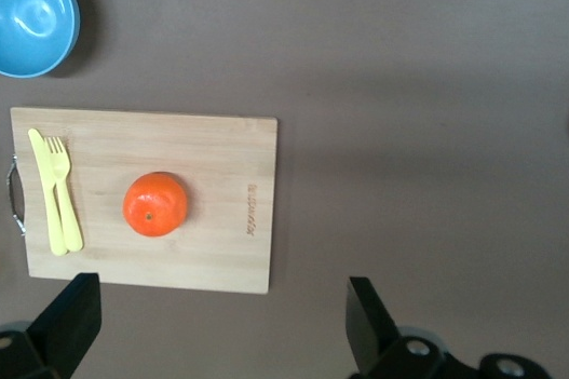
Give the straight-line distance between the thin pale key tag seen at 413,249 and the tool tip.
I don't see the thin pale key tag anywhere in the frame.

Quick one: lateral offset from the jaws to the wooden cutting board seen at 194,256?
The TCP must translate sideways to align with the wooden cutting board seen at 194,256, by 6.4 cm to the left.

